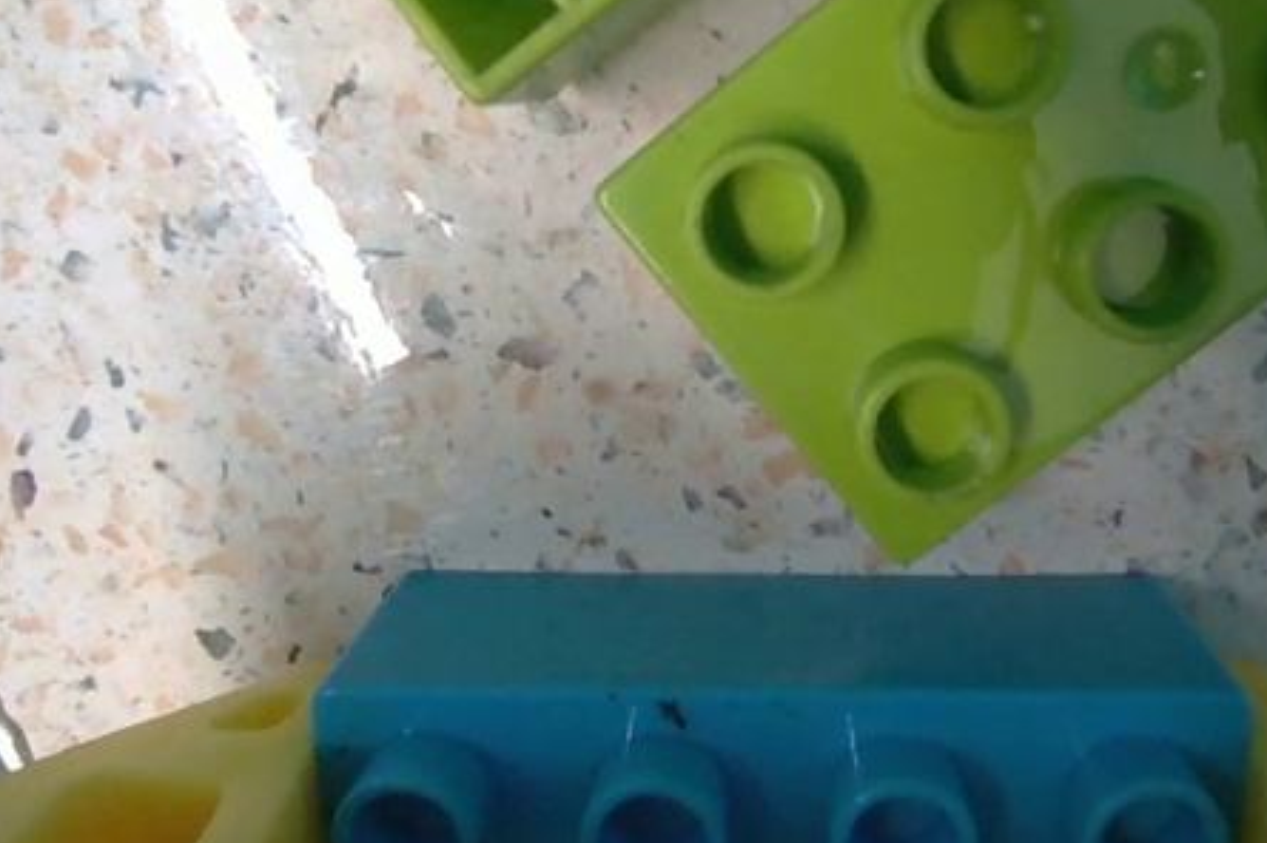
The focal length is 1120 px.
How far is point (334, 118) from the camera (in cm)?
8.6
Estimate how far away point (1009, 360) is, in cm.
6.9
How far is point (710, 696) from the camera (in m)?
0.07
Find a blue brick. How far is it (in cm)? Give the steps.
Position in the image: (778, 767)
Edges: (323, 776), (1245, 776)
Apparent size = 1245 - 323 = 922 px
True size ≈ 6.1 cm
Distance from the camera = focal length · true size / apparent size = 1120 · 6.1 / 922 = 7.4 cm
